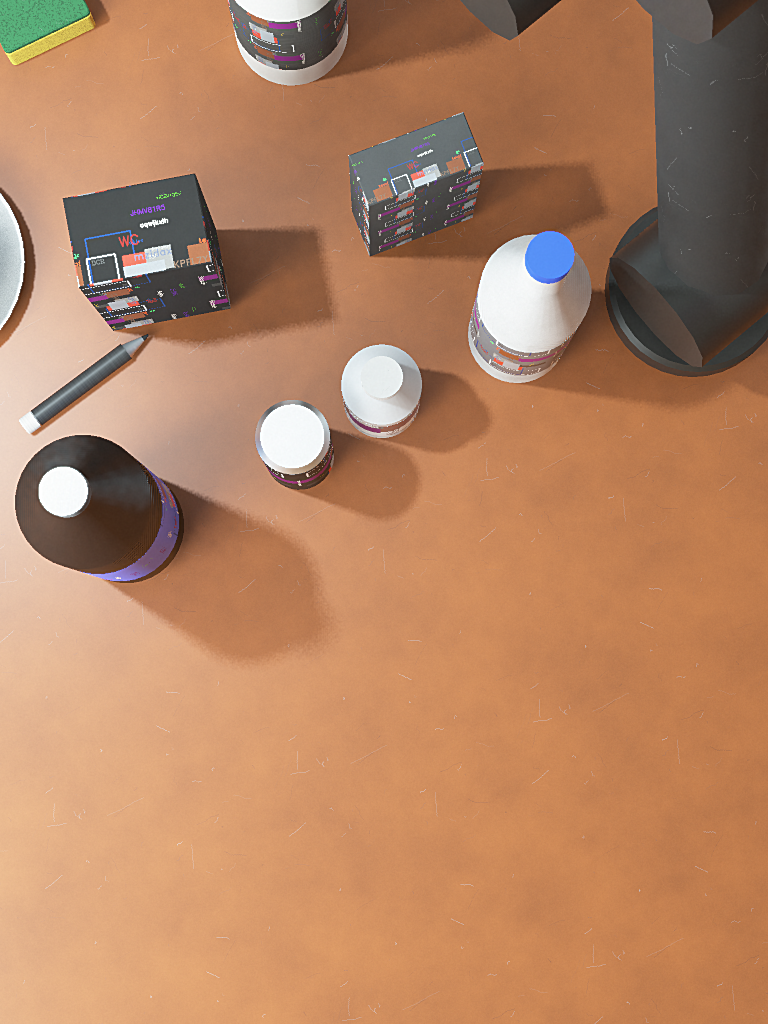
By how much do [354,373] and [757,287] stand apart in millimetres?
292

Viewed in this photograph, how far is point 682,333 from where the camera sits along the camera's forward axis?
1.413 m

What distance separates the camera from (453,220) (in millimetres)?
1533

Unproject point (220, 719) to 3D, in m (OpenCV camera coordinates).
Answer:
(-0.125, 0.158, 1.521)

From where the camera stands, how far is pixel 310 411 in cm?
140.4

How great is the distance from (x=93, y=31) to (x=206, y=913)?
0.689 m

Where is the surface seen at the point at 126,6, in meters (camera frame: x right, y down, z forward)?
(-0.202, -0.397, 1.563)

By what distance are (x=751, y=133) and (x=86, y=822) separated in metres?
0.730

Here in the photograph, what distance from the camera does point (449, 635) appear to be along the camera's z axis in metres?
1.526

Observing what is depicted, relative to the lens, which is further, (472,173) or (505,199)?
(505,199)

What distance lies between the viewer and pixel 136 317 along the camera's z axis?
1.507 m

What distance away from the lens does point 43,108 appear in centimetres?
155.6

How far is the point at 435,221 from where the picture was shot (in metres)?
1.511

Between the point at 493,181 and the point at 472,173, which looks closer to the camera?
the point at 472,173

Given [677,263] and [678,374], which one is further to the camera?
[678,374]

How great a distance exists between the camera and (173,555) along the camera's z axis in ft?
4.978

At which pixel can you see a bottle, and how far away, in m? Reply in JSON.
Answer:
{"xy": [528, 306], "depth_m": 1.317}

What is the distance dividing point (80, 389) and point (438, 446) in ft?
0.913
